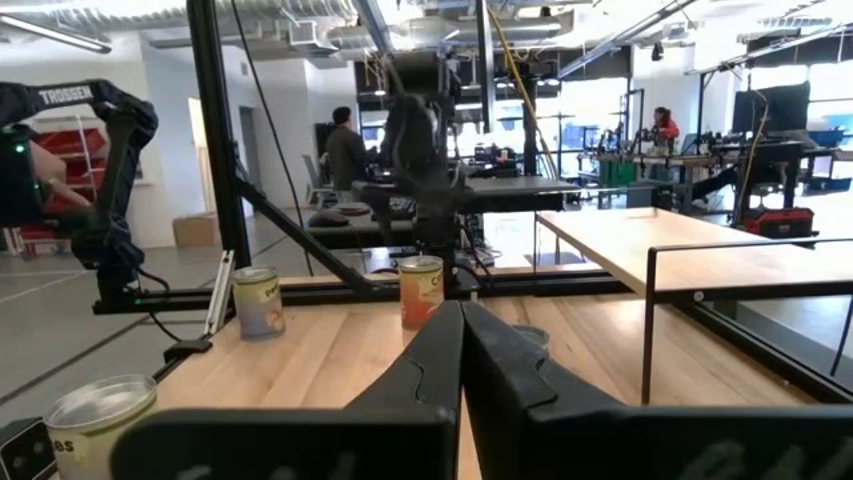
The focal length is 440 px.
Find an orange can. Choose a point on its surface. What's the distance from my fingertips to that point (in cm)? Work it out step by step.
Where the fingertips would meet: pixel (467, 317), depth ≈ 10.9 cm
Orange can: pixel (421, 279), depth ≈ 60.3 cm
Ahead = object depth - fingertip depth = 60.3 - 10.9 = 49.4 cm
Right of the fingertips ≈ -1.5 cm
Down from the fingertips ≈ 3.1 cm
Total distance = √(ahead² + right² + down²) = √(49.4² + (-1.5)² + 3.1²) = 49.5 cm
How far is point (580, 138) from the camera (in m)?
4.93
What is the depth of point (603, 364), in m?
0.52
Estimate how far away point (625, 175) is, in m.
4.80
